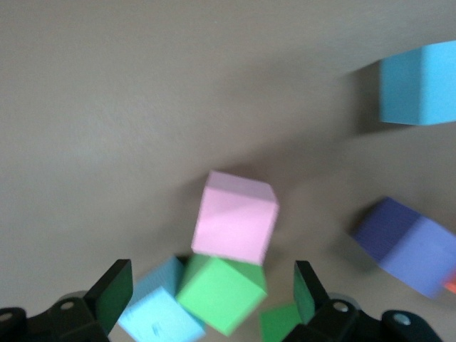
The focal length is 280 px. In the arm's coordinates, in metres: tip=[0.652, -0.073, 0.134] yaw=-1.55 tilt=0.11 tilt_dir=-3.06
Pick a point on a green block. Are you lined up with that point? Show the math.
Green block: pixel (222, 293)
Going straight down, the gripper lands at: (217, 227)
Gap right in the image: about 0.002 m
Gap up in the image: about -0.068 m
Image right, in the arm's axes = (cos(yaw), sin(yaw)) = (cos(-1.55), sin(-1.55)) = (0.021, -1.000)
Image up, in the arm's axes = (-sin(yaw), cos(yaw)) = (1.000, 0.021)
Move = gap right * image right + gap up * image up = 0.002 * (0.021, -1.000) + (-0.068) * (1.000, 0.021) = (-0.068, -0.003) m
New position = tip + move = (0.652, -0.073) + (-0.068, -0.003) = (0.584, -0.076) m
Length of the move = sqrt((-0.068)^2 + (-0.003)^2) = 0.068 m
Lined up (within 0.02 m)? 0.068 >= 0.02, so no
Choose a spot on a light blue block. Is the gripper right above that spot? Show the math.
Light blue block: pixel (157, 314)
Going straight down, the gripper lands at: (217, 227)
Gap right in the image: about -0.061 m
Gap up in the image: about -0.089 m
Image right, in the arm's axes = (cos(yaw), sin(yaw)) = (cos(-1.55), sin(-1.55)) = (0.021, -1.000)
Image up, in the arm's axes = (-sin(yaw), cos(yaw)) = (1.000, 0.021)
Move = gap right * image right + gap up * image up = -0.061 * (0.021, -1.000) + (-0.089) * (1.000, 0.021) = (-0.090, 0.059) m
New position = tip + move = (0.652, -0.073) + (-0.090, 0.059) = (0.562, -0.014) m
Length of the move = sqrt((-0.090)^2 + 0.059^2) = 0.108 m
Lined up (within 0.02 m)? 0.108 >= 0.02, so no
